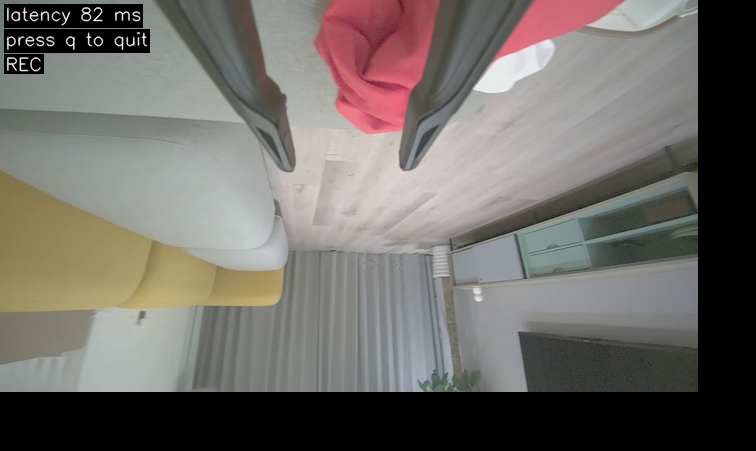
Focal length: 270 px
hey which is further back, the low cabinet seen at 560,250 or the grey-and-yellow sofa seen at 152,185 low cabinet
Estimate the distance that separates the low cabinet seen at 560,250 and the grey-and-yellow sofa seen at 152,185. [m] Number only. 2.05
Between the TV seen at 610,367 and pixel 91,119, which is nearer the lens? pixel 91,119
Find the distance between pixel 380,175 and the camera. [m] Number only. 1.40
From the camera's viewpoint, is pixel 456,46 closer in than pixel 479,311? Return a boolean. true
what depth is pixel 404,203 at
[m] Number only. 1.80
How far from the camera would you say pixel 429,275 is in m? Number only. 3.71
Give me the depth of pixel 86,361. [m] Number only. 1.33
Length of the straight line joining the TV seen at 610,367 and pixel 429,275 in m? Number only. 2.33
